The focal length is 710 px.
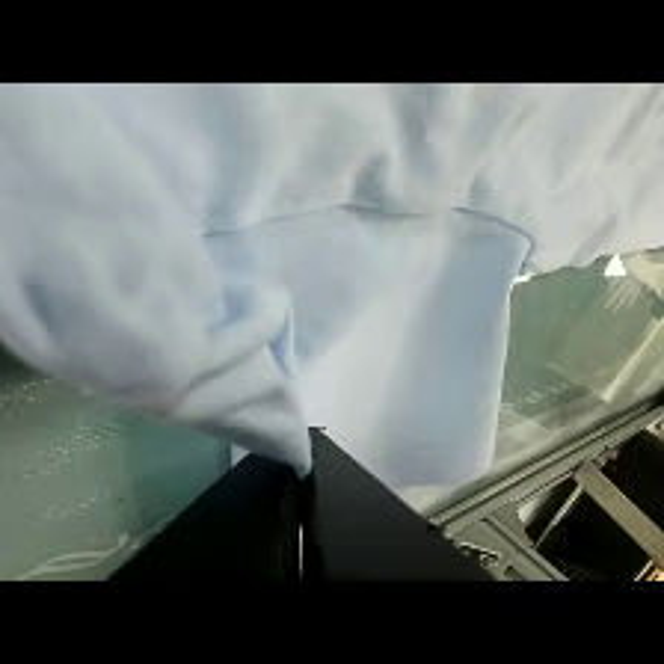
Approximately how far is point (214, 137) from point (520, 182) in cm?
12.2

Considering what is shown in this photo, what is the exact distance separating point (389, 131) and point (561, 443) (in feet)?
1.269

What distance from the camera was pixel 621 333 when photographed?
438 mm

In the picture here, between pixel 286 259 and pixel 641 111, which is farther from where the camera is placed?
pixel 641 111

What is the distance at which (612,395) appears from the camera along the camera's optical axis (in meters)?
0.525

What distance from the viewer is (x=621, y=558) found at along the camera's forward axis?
598 mm

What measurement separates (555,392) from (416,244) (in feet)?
0.787

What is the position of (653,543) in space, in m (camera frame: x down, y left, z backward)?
(0.158, -0.272, -0.562)

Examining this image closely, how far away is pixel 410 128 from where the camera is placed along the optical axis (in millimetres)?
171

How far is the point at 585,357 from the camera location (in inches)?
16.20

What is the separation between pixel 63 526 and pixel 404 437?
0.127 meters

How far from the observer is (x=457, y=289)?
0.749ft

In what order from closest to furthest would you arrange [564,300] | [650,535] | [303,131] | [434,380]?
1. [303,131]
2. [434,380]
3. [564,300]
4. [650,535]

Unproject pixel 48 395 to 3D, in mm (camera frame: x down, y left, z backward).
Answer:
(11, 53, -145)

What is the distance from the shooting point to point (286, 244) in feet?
0.551

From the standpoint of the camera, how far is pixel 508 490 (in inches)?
17.99

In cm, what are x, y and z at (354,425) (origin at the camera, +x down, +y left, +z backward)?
(2.7, -1.5, -23.9)

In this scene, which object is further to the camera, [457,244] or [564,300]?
[564,300]

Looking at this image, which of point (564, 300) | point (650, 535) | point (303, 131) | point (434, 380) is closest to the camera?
point (303, 131)

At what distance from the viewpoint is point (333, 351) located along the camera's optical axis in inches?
8.10

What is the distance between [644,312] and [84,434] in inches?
15.46

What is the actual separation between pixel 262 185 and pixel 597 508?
1.805ft

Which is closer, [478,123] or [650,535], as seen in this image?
[478,123]
